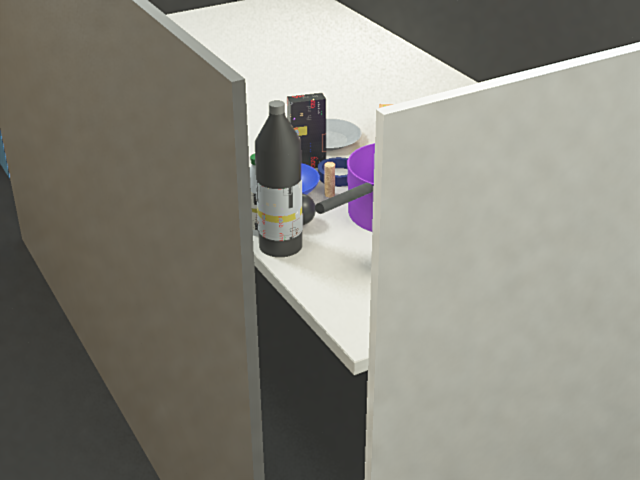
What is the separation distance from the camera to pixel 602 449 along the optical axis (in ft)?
6.769

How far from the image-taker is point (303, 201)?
199.1cm

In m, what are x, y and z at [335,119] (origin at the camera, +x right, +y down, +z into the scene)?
(0.038, -0.295, 2.401)

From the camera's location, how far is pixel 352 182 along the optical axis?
6.534 ft

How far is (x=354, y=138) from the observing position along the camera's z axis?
91.80 inches

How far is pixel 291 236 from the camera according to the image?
6.270 feet

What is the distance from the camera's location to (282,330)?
281.3cm

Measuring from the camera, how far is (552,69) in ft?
4.787

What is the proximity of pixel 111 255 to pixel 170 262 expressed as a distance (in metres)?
0.439

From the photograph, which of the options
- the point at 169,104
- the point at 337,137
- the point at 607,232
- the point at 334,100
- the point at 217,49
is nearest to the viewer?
the point at 169,104

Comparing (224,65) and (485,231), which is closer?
(224,65)

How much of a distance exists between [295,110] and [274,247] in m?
0.377

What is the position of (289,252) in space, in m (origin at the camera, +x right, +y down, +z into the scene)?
(-0.060, 0.025, 1.928)

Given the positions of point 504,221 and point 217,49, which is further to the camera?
point 217,49

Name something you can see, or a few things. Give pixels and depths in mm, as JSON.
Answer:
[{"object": "cylinder", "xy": [329, 179], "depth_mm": 2101}]

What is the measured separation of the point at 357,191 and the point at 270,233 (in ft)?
0.616

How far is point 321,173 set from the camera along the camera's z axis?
7.124 ft

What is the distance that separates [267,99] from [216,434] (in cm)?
105.2
